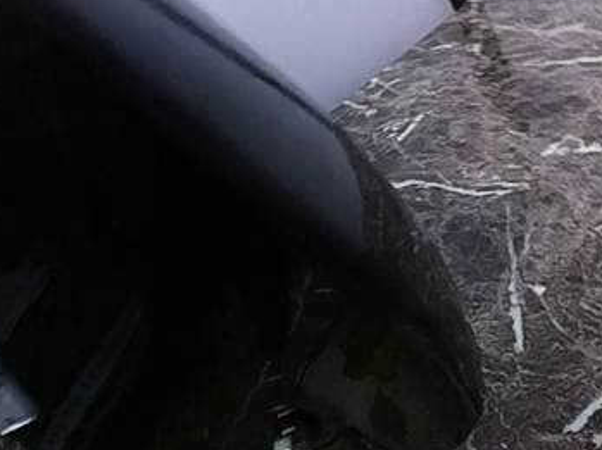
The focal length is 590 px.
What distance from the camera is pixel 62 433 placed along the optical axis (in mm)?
109

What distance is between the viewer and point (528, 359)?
0.274m

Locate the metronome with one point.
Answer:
(116,238)

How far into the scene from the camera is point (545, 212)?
0.345 m

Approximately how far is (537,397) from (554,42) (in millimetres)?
365

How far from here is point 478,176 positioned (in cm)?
40.8

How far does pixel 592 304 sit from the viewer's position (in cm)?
27.8

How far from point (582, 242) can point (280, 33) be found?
418 millimetres

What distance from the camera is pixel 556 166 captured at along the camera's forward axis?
1.215 feet

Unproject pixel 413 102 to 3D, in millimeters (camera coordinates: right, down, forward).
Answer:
(106, -113, 541)

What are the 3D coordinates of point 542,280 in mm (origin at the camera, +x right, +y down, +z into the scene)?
(134, 30, 308)

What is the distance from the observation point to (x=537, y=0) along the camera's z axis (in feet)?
1.899

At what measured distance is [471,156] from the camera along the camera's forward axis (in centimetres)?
43.2
